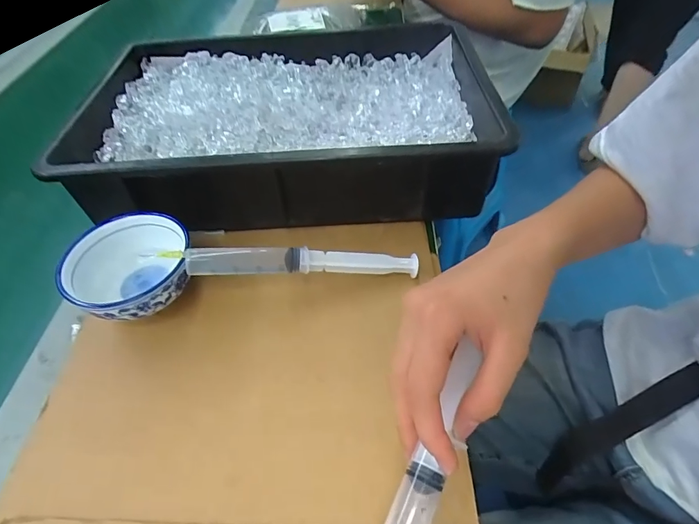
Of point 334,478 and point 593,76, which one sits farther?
point 593,76

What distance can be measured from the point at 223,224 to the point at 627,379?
415mm

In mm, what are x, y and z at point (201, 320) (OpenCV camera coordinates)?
(-123, 49, 347)

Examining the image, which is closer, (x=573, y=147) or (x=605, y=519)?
(x=605, y=519)

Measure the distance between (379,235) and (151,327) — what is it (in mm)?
224

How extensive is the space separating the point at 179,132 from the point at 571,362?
1.587 feet

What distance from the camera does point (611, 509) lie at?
36.5 cm

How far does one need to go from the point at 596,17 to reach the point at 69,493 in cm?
211.1

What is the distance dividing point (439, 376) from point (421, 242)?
0.693 ft

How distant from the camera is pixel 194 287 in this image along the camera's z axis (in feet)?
1.194

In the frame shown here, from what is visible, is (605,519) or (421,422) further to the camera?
(605,519)

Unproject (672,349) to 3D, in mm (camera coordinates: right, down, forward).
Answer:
(297, 80, 384)

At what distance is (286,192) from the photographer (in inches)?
15.14

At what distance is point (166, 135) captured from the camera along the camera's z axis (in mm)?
467

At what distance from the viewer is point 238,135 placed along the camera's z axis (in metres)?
0.489

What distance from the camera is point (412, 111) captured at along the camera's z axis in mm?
479

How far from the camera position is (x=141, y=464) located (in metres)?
0.282

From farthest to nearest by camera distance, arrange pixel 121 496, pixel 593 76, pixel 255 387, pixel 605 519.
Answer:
pixel 593 76, pixel 605 519, pixel 255 387, pixel 121 496

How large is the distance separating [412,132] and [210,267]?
237 millimetres

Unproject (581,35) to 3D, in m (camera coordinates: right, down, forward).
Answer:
(0.969, -0.948, 1.751)

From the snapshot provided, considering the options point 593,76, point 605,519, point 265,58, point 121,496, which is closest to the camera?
point 121,496

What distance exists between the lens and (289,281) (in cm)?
36.6

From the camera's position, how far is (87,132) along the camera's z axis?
430mm
